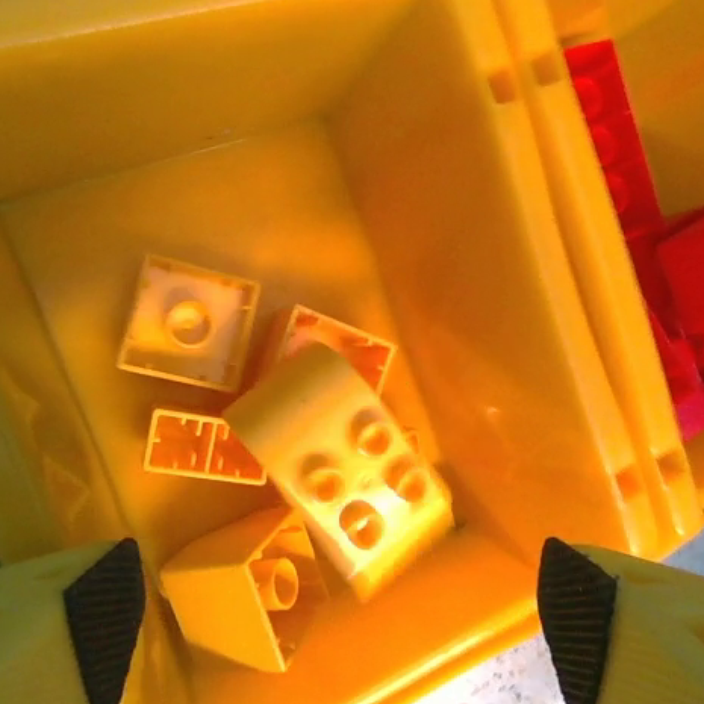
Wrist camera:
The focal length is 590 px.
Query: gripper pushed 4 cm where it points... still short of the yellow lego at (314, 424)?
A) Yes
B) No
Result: A)
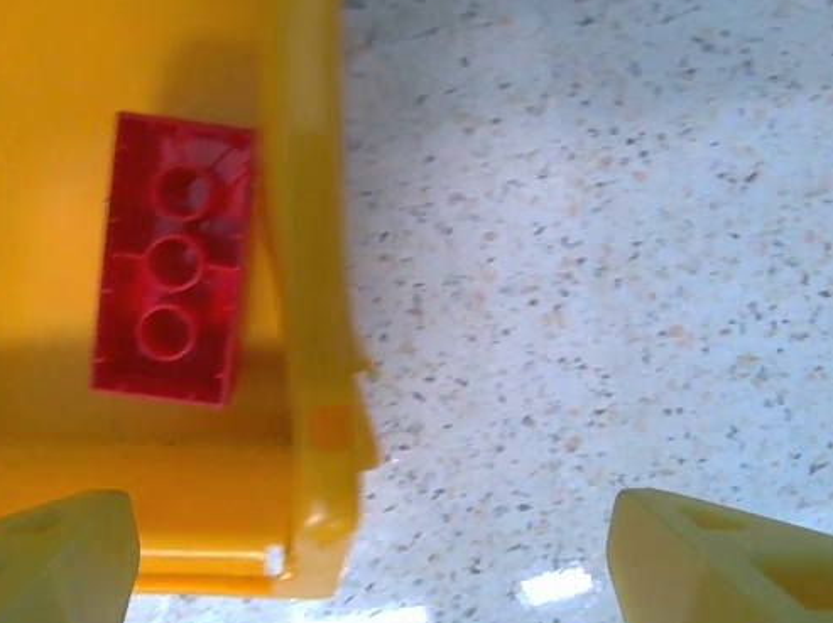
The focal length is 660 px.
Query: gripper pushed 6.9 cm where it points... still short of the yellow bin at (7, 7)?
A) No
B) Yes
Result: B)
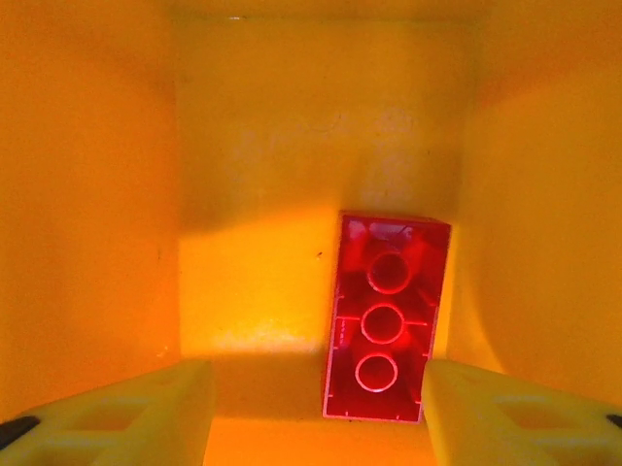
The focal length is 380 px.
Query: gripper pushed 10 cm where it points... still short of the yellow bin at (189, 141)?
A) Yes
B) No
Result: B)
